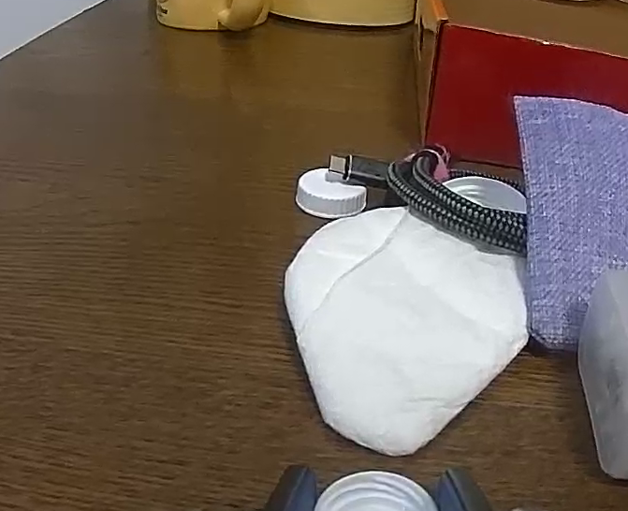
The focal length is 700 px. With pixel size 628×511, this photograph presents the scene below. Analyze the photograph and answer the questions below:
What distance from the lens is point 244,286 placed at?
24.5cm

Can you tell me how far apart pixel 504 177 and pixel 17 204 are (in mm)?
231

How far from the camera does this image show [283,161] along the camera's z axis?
335mm

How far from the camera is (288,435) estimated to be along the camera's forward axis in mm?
187

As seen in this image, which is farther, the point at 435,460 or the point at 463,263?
the point at 463,263

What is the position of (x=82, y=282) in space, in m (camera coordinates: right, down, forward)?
(-0.083, 0.009, 0.242)

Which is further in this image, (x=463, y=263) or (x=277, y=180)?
(x=277, y=180)

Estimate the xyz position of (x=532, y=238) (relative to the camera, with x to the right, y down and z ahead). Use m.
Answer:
(0.071, -0.006, 0.223)

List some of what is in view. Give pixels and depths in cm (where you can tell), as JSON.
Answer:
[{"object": "brown table", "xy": [10, 296], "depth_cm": 23.3}, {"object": "white folded mask", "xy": [403, 333], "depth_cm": 20.4}, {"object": "braided cable", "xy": [460, 211]}]

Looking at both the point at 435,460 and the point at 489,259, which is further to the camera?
the point at 489,259

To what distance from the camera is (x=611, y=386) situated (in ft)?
0.585

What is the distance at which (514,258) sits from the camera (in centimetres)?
23.6

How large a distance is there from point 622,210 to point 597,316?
0.178 ft

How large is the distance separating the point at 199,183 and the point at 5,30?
29.13 inches

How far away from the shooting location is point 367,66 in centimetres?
47.7

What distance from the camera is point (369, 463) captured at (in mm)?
180

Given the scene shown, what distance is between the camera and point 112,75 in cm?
43.9

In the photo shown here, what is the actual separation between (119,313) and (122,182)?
0.323ft
